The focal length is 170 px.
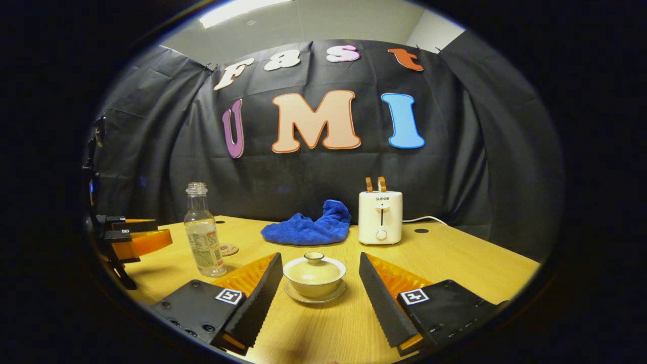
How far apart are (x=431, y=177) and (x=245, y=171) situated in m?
0.850

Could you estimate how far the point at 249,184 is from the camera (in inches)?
28.22

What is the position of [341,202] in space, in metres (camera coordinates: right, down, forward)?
(0.075, 0.083, 0.696)

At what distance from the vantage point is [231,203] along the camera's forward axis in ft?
2.427

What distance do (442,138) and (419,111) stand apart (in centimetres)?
17.7

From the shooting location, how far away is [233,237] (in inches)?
18.54

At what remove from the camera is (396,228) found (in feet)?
1.376

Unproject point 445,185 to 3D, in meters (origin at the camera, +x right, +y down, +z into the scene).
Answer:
(0.536, -0.001, 0.576)

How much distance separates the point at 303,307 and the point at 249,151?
724 mm

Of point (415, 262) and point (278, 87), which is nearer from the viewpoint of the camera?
point (415, 262)

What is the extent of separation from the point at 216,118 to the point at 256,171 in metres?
0.466

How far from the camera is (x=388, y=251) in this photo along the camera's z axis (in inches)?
15.18

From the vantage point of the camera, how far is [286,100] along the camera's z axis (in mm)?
657

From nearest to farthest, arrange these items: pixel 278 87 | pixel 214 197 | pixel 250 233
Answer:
pixel 250 233 < pixel 278 87 < pixel 214 197

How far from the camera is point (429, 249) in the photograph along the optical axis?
343 millimetres

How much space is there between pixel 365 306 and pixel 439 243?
1.144 feet

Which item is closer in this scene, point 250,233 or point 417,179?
point 250,233

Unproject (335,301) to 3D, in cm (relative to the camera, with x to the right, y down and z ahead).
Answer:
(1.6, 20.1, 19.0)

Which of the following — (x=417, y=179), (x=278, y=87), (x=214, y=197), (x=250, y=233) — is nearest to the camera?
(x=250, y=233)

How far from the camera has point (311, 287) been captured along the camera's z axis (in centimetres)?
17.2

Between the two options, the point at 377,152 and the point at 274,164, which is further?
the point at 274,164

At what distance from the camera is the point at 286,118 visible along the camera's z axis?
0.662 metres

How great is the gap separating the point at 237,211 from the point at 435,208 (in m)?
0.965
